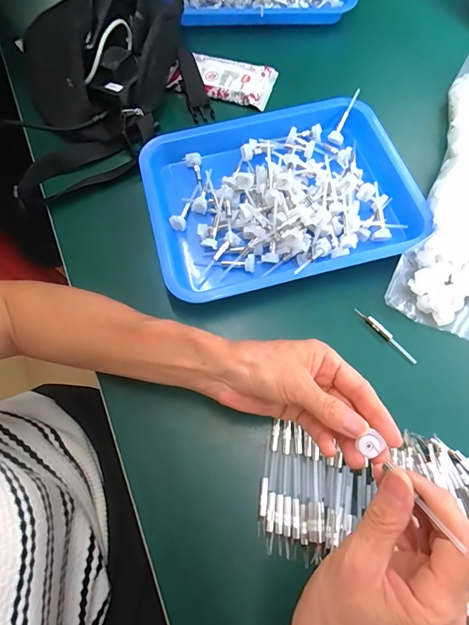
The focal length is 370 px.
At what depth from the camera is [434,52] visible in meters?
0.55

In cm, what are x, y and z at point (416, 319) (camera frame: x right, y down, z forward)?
(18.0, 0.7, 36.3)

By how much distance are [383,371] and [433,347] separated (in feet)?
0.17

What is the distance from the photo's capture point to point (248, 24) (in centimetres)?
53.7

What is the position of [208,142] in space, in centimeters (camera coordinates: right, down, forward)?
(-3.1, -20.4, 44.1)

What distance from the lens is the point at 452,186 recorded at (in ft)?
1.25

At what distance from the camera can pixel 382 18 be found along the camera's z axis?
0.58 m

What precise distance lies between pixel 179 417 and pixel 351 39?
61.0 centimetres

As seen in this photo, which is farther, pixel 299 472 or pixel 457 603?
pixel 299 472

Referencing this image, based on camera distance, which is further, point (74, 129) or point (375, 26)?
point (375, 26)

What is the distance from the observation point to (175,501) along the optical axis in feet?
1.00

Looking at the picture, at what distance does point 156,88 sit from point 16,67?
0.21 m

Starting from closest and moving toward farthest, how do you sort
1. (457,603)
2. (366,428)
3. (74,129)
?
(457,603)
(366,428)
(74,129)

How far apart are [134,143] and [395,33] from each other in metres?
0.45

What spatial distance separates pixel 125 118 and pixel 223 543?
18.19 inches

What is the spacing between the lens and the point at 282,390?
256 mm

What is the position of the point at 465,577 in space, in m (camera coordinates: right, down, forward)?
(0.112, 0.128, 0.177)

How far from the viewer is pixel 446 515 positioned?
19.2cm

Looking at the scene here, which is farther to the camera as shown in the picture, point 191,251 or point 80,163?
point 80,163

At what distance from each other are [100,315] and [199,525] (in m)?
0.19

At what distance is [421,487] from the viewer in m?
0.21

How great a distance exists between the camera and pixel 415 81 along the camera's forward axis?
529mm

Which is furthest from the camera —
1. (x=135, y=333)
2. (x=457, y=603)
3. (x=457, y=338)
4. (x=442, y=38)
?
(x=442, y=38)
